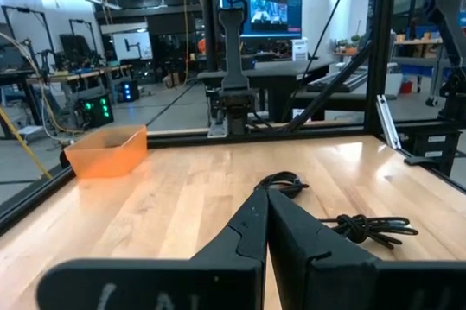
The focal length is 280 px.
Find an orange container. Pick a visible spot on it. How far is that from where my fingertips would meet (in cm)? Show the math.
Where the fingertips would meet: at (265, 206), depth ~ 11.0 cm
Orange container: at (105, 155), depth ~ 57.0 cm
Forward = object depth - fingertip depth = 57.0 - 11.0 = 46.0 cm
Right of the fingertips ~ -28.4 cm
Down from the fingertips ~ -2.3 cm
Total distance = sqrt(forward**2 + right**2 + down**2) = sqrt(46.0**2 + (-28.4)**2 + (-2.3)**2) = 54.1 cm
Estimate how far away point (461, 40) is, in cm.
72.9
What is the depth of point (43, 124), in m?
4.026
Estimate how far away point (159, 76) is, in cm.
584.8
